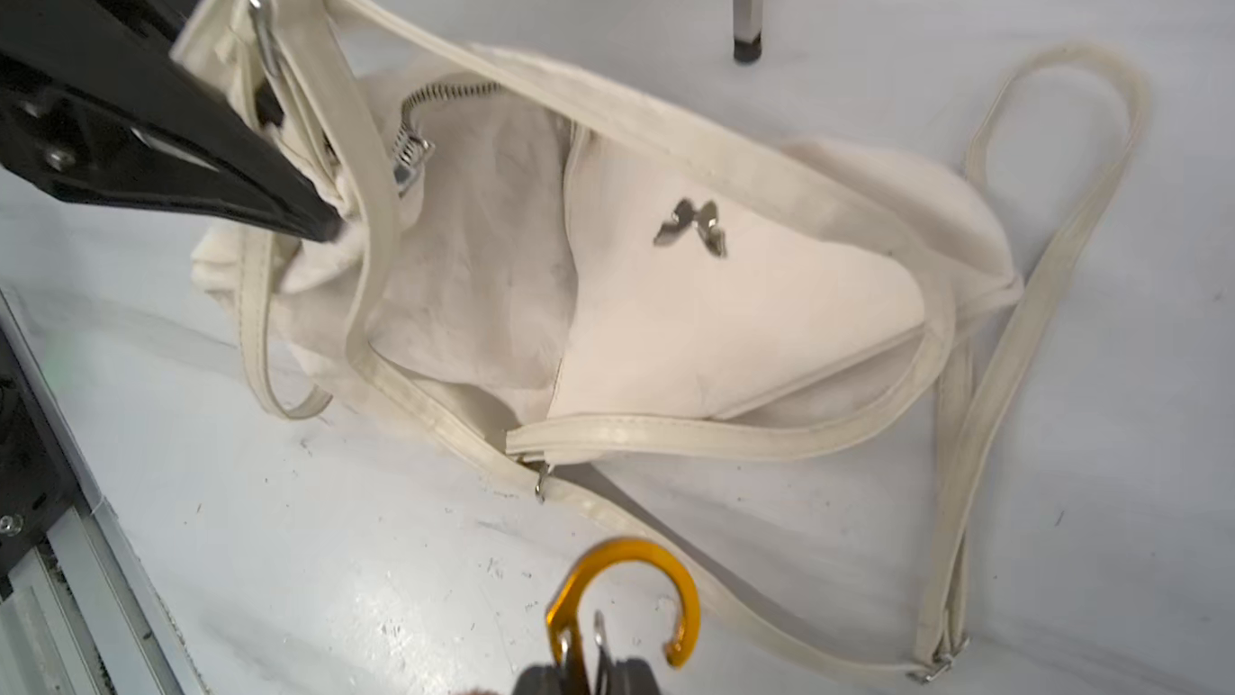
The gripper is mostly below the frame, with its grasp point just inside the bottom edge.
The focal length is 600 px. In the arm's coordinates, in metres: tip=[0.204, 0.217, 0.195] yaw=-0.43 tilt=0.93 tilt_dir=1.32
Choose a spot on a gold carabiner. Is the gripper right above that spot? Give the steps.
Gold carabiner: at (627, 587)
Spot straight below the gripper: (684, 675)
Gap right in the image ≈ -0.023 m
Gap up in the image ≈ 0.033 m
Image right, in the arm's axes = (cos(yaw), sin(yaw)) = (cos(-0.43), sin(-0.43)) = (0.909, -0.417)
Image up, in the arm's axes = (-sin(yaw), cos(yaw)) = (0.417, 0.909)
Move = gap right × image right + gap up × image up = -0.023 × (0.909, -0.417) + 0.033 × (0.417, 0.909) = (-0.007, 0.040) m
Goal = tip + move = (0.204, 0.217) + (-0.007, 0.040) = (0.197, 0.257) m
Distance to move = √((-0.007)² + 0.040²) = 0.041 m
Lined up (within 0.02 m)? 0.041 ≥ 0.02, so no
